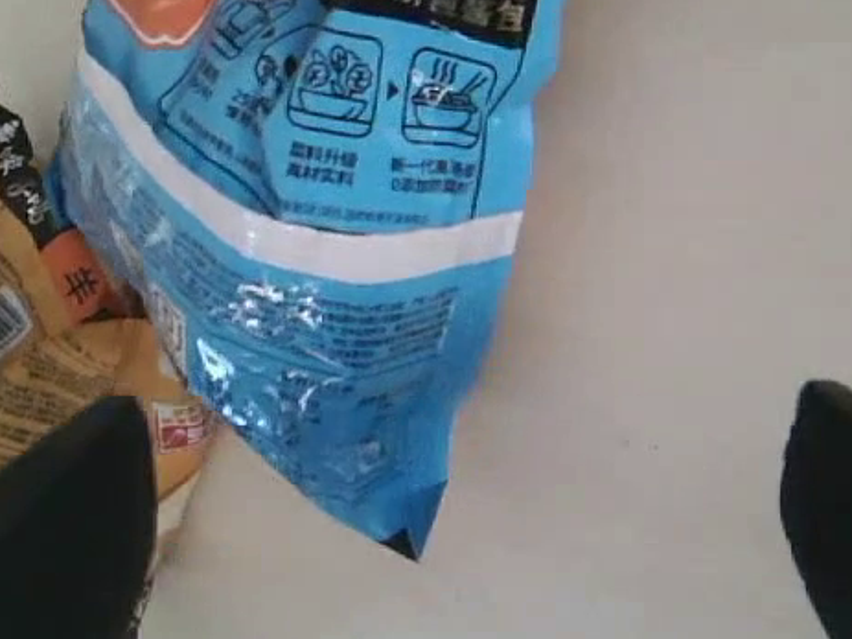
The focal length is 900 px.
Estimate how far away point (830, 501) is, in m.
0.108
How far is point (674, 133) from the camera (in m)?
0.172
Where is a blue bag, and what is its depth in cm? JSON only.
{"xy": [317, 56], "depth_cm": 14.7}
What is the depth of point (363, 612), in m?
0.256
